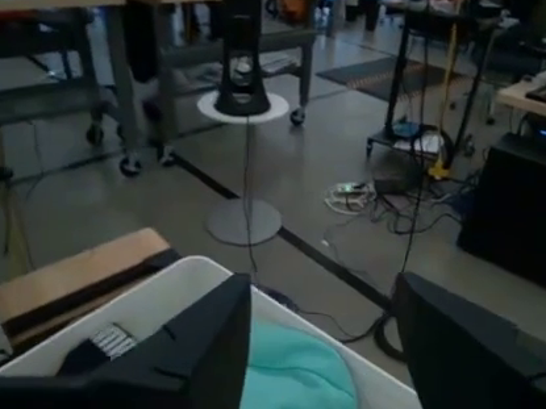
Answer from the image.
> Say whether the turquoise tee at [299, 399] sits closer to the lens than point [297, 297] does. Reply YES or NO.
YES.
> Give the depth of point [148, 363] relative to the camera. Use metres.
0.062 metres.
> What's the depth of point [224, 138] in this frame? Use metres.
2.981 metres.
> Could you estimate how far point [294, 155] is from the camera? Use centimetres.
282.4 centimetres.
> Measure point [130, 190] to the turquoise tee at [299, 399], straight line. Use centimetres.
219.9 centimetres.
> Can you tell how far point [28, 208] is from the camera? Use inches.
86.5 inches.
